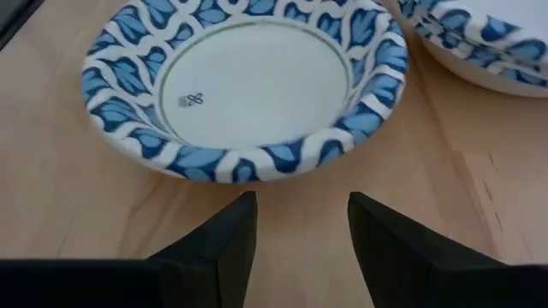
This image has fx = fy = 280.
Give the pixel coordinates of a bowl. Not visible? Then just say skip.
column 244, row 89
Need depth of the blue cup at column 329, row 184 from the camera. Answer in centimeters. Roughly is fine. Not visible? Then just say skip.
skip
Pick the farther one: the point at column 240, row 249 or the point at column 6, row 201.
the point at column 6, row 201
